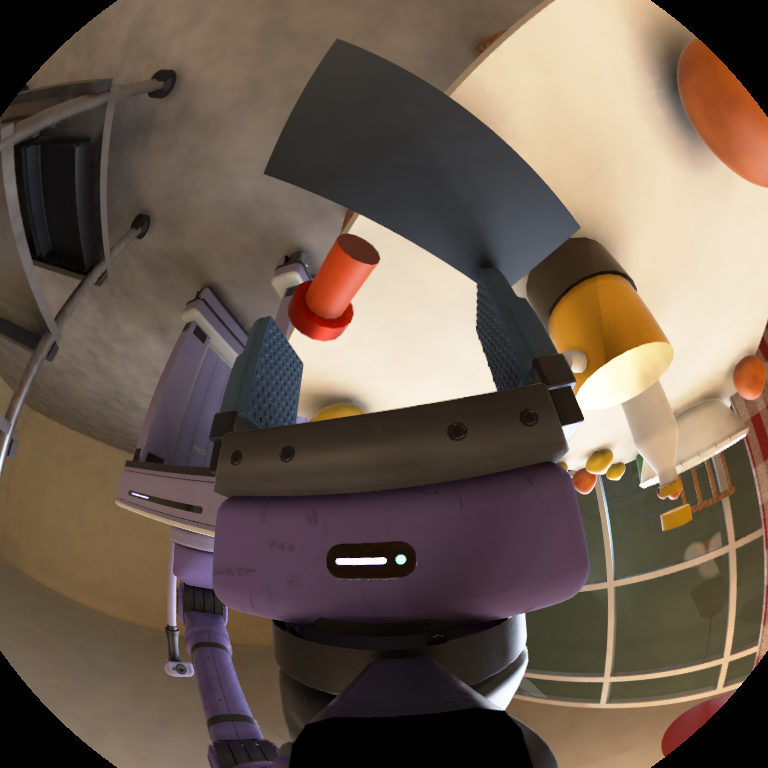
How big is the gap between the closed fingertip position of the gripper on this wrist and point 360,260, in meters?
0.039

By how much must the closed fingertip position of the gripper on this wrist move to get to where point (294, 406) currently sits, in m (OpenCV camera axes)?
(-0.040, 0.040, 0.002)

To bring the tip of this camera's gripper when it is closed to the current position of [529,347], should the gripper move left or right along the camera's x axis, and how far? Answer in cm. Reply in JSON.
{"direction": "right", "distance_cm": 4.7}

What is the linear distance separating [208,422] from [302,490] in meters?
1.176

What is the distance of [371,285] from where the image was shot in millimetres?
245

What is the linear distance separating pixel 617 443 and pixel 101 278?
1.831m

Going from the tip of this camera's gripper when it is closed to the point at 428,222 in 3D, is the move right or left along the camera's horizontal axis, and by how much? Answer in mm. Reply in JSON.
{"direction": "right", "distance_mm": 19}

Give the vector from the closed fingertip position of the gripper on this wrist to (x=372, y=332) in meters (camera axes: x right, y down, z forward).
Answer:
(-0.010, -0.026, 0.171)

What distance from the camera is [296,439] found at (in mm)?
71

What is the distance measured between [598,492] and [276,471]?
2467 millimetres

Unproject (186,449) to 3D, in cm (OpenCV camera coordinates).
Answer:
(-73.7, 24.4, 85.3)

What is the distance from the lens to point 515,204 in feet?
0.262

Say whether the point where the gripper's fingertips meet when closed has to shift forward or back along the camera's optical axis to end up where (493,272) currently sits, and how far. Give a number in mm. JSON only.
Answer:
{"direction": "back", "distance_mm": 26}

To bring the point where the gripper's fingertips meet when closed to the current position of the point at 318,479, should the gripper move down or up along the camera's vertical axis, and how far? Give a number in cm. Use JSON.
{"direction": "down", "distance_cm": 5.2}

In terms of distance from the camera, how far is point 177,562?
43.5 cm

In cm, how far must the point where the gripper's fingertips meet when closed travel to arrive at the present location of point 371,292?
13.7

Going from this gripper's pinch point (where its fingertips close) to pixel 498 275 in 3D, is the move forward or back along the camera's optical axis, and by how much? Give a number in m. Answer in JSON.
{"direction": "back", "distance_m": 0.028}

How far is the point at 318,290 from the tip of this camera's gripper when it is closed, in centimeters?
5.4

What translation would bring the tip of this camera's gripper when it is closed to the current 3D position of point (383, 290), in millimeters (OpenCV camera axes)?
(2, -57, 123)

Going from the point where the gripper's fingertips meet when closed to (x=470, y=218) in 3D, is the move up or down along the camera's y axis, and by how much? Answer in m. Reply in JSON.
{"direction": "up", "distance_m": 0.031}
